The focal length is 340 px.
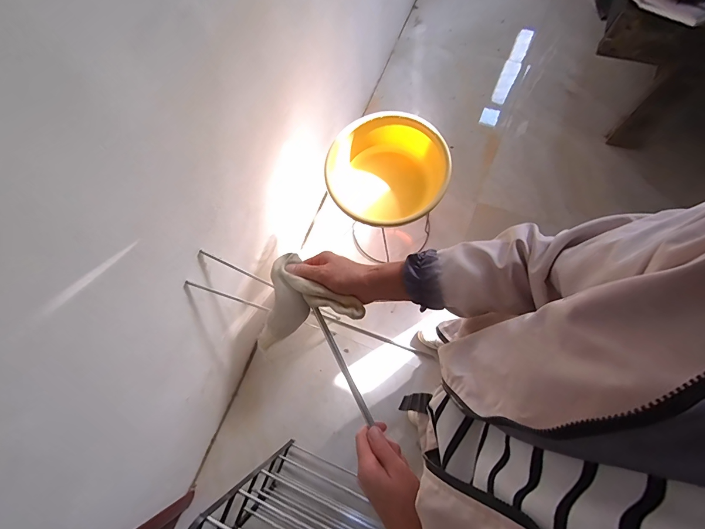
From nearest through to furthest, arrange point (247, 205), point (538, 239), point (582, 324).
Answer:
point (582, 324) < point (538, 239) < point (247, 205)

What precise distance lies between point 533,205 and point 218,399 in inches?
62.14

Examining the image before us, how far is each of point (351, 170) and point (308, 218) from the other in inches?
18.20

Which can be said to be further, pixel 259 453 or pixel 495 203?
pixel 495 203

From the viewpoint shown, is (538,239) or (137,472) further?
(137,472)

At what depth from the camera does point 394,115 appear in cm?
105.8

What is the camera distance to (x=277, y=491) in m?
1.057

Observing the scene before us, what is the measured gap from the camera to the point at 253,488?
102.2 centimetres

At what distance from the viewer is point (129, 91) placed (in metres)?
0.708

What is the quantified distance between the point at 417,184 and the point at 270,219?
658 millimetres

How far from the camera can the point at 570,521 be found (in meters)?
0.198

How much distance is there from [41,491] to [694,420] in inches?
44.64

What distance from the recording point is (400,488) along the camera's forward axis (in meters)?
0.388

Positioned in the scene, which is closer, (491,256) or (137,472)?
(491,256)

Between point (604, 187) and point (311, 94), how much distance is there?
1.270 metres

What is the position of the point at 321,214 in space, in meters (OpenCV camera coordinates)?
(-0.142, -0.228, 1.558)

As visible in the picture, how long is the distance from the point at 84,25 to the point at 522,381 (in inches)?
35.23

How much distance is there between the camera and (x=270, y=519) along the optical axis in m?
0.999

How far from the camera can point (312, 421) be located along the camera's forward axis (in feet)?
4.626

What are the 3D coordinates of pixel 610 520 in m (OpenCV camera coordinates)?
(0.138, 0.137, 0.181)

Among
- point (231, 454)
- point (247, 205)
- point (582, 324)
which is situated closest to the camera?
point (582, 324)

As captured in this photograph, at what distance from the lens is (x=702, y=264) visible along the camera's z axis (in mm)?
171

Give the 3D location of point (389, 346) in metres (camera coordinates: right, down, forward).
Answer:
(0.154, 0.341, 1.403)
